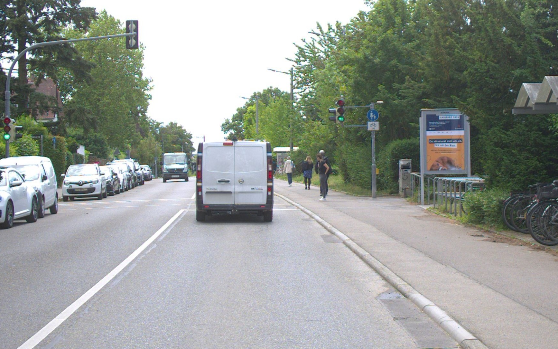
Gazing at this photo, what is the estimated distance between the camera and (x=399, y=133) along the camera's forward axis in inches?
1795

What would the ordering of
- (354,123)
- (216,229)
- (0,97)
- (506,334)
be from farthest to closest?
(0,97) → (354,123) → (216,229) → (506,334)

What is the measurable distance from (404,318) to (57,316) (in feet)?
11.0

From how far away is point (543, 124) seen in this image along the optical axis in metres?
22.2

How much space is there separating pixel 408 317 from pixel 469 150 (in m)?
23.8

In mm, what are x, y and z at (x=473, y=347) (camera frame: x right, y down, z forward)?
(1526, 1350, 8666)

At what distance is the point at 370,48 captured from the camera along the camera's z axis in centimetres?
4262

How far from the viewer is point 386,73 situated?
44798 millimetres

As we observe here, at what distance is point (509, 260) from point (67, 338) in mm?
8170

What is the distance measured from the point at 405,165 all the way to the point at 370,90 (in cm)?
335

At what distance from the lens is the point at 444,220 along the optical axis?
83.4ft

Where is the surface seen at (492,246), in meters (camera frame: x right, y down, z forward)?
(3.51, 1.18, 18.16)

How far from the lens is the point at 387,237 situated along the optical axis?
66.0 feet

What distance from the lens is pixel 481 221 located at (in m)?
24.3

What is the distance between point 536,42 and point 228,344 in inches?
563

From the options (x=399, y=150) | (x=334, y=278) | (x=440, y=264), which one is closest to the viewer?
(x=334, y=278)

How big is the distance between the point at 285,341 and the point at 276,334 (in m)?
0.45

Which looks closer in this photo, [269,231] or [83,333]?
[83,333]

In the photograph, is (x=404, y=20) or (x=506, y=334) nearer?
(x=506, y=334)

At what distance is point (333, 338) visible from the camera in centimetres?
936

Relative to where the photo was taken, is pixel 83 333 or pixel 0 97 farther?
pixel 0 97

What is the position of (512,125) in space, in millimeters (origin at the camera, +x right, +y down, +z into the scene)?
(4917, -1028, 23246)

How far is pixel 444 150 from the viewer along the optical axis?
33.9 metres
